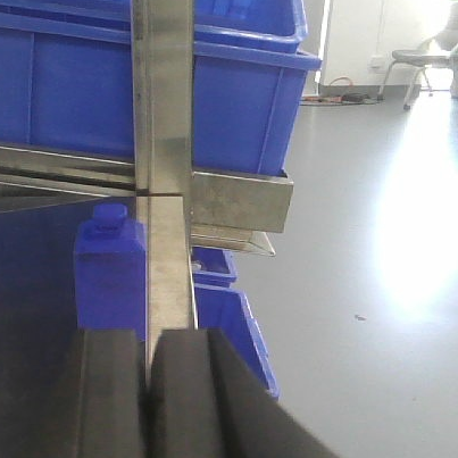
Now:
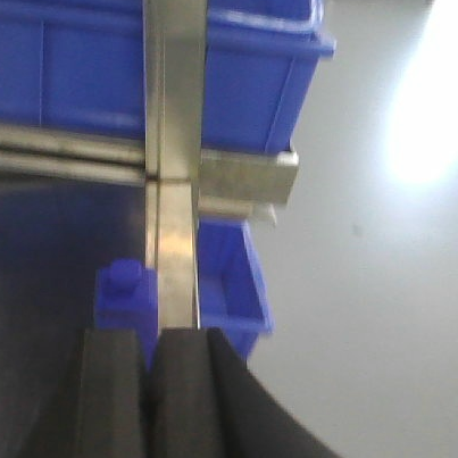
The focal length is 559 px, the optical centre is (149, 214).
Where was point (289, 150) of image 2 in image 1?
[282, 175]
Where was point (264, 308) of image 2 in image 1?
[267, 369]
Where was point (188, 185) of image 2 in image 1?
[180, 197]
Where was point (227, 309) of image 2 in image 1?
hidden
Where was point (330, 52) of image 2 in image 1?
[317, 66]
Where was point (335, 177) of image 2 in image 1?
[332, 261]
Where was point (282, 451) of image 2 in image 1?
on the gripper
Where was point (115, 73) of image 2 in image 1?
[104, 90]
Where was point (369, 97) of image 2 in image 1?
[359, 189]
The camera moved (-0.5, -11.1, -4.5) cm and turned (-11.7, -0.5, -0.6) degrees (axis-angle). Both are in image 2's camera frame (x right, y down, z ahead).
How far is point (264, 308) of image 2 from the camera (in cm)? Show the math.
In image 1: (267, 369)
Lens distortion: small
With the camera's turn undone = (267, 369) rotated by (11.7, 0.5, 0.6) degrees = (267, 252)
Shift in y = 252 - 308 = -56 px
Pixels from centre = 252 - 214 = 38 px
Depth = (focal length × move down - pixels from centre × move ahead) / shift = (559 × (-11.1) - 38 × (-4.5)) / (-56) = (-6204.9 - (-171)) / (-56) = -6033.9 / (-56) = 107.7 cm
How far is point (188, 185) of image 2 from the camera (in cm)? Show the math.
In image 1: (180, 197)
Lens distortion: small
With the camera's turn undone = (180, 197) rotated by (11.7, 0.5, 0.6) degrees = (187, 81)
Shift in y = 81 - 185 = -104 px
Pixels from centre = 81 - 214 = -133 px
Depth = (focal length × move down - pixels from centre × move ahead) / shift = (559 × (-11.1) - (-133) × (-4.5)) / (-104) = (-6204.9 - 598.5) / (-104) = -6803.4 / (-104) = 65.4 cm
